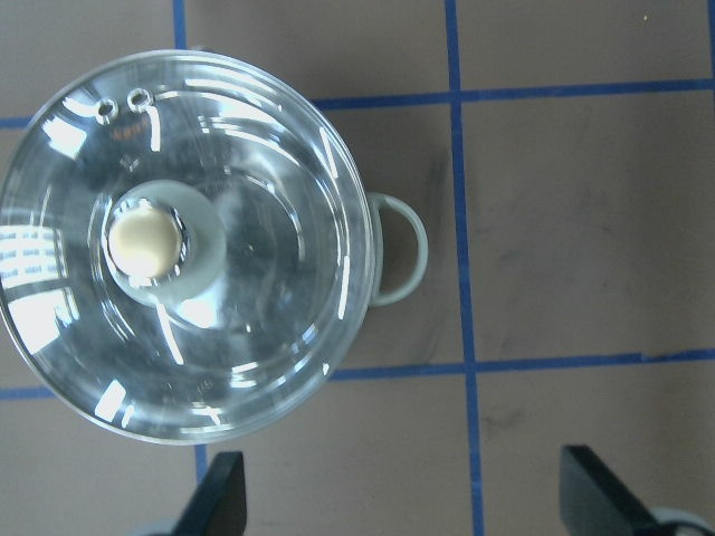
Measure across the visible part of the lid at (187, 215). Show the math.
Actual span: about 25.0 cm
Opposite edges: (187, 51), (187, 442)
Span in pixels = 442 - 51 = 391 px
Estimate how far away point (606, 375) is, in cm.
45.7
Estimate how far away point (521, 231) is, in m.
0.455
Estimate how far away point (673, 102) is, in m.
0.453
